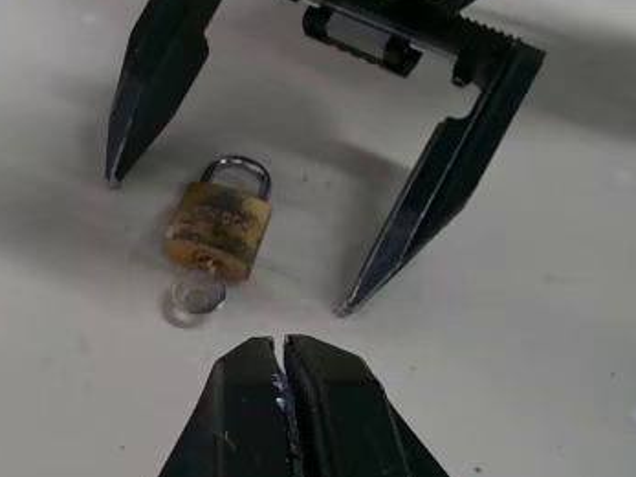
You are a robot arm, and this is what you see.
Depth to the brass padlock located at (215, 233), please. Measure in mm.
About 173mm.
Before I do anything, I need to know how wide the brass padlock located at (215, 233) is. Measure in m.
About 0.022m.
